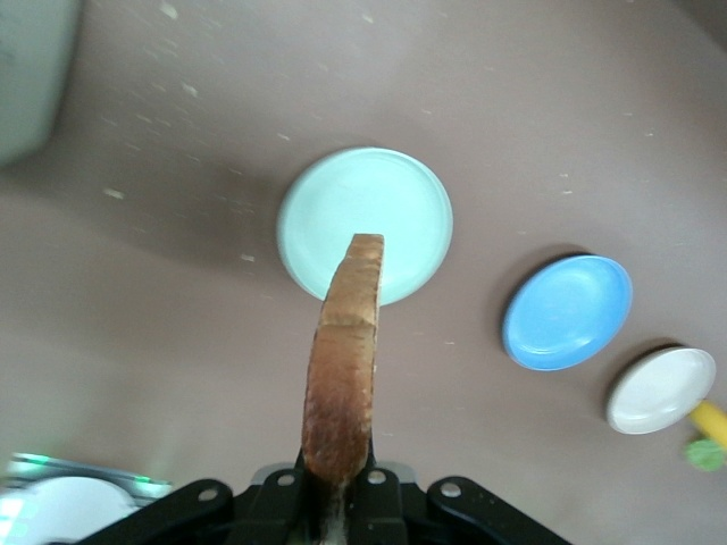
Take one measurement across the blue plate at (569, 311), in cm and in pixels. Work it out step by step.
Physical span: about 19.6 cm
Opposite edges: (517, 361), (616, 262)
Apparent span = sqrt((616 - 517)^2 + (361 - 262)^2) = 140 px
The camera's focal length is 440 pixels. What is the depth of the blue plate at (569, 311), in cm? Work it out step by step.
Distance from the camera = focal length * physical span / apparent span = 440 * 19.6 / 140 = 61.6 cm
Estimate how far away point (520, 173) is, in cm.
54.0
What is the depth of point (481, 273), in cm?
59.8
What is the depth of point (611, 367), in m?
0.742
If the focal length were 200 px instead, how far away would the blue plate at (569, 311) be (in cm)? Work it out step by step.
Distance from the camera = focal length * physical span / apparent span = 200 * 19.6 / 140 = 28.0 cm
